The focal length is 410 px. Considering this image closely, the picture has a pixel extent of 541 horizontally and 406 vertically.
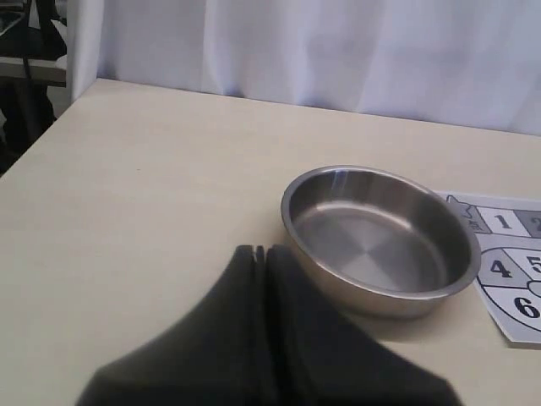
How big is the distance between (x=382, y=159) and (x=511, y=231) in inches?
6.89

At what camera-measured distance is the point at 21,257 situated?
0.35m

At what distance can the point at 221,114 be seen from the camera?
61.9cm

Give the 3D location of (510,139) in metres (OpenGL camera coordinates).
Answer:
(0.387, 0.070, -0.673)

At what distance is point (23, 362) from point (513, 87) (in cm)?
71.2

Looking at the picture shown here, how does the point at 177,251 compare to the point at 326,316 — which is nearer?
the point at 326,316

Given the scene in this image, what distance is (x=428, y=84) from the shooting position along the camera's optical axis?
65.3cm

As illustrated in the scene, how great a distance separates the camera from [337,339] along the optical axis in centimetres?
7.1

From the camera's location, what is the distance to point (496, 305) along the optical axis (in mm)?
371

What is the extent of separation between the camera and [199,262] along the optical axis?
36.9cm

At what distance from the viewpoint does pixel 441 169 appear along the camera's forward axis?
56.2 cm

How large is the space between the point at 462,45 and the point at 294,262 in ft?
2.05

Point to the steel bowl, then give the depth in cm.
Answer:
(292, 229), 35.3 cm

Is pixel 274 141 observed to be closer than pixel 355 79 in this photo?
Yes

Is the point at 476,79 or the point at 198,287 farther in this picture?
the point at 476,79

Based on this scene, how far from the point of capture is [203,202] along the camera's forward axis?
44.0cm

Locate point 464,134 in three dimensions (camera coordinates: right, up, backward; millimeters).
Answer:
(311, 78, -666)

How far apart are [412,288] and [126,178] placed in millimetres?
314
